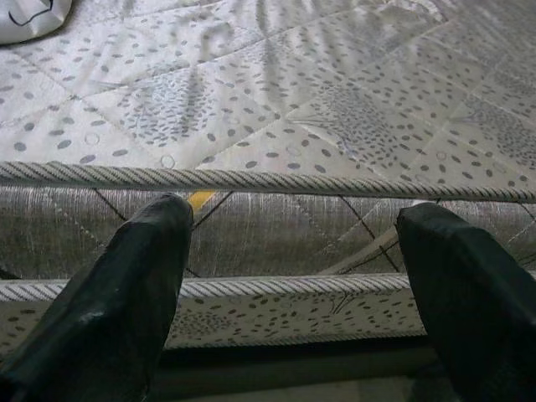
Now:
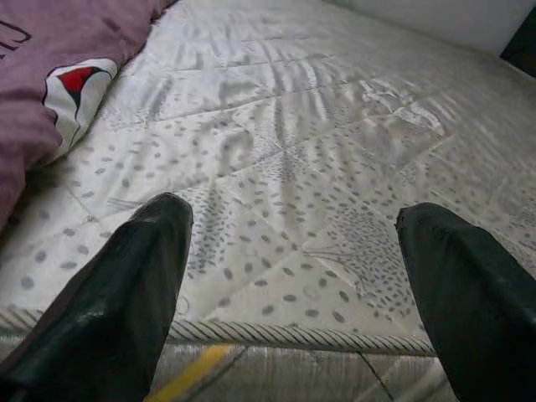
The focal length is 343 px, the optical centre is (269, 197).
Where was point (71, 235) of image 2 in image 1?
[56, 110]
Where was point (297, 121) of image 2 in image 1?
[280, 12]
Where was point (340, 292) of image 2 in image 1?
[322, 150]
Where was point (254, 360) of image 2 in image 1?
[238, 203]
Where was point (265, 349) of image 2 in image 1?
[249, 194]
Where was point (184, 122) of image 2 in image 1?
[161, 17]
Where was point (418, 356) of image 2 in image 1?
[398, 198]
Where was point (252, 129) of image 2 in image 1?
[233, 21]
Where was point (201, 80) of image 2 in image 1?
out of view
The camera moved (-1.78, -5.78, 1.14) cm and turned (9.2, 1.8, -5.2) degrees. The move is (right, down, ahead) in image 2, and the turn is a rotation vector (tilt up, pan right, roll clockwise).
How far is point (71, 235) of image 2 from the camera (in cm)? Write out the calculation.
Match in image 1: (56, 110)
Lens distortion: small
Without the rotation = (56, 110) rotated by (-9.2, -1.8, 5.2) degrees = (54, 147)
Shift in y = 147 - 235 = -88 px
Pixels from centre = 147 - 197 = -50 px
Depth = (focal length * move down - pixels from centre * move ahead) / shift = (343 * (-5.78) - (-50) * 1.14) / (-88) = (-1982.54 - (-57)) / (-88) = -1925.54 / (-88) = 21.9 cm
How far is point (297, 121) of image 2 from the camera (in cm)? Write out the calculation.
Match in image 1: (280, 12)
Lens distortion: small
Without the rotation = (280, 12) rotated by (-9.2, -1.8, 5.2) degrees = (282, 79)
Shift in y = 79 - 121 = -42 px
Pixels from centre = 79 - 197 = -118 px
Depth = (focal length * move down - pixels from centre * move ahead) / shift = (343 * (-5.78) - (-118) * 1.14) / (-42) = (-1982.54 - (-134.52)) / (-42) = -1848.02 / (-42) = 44.0 cm
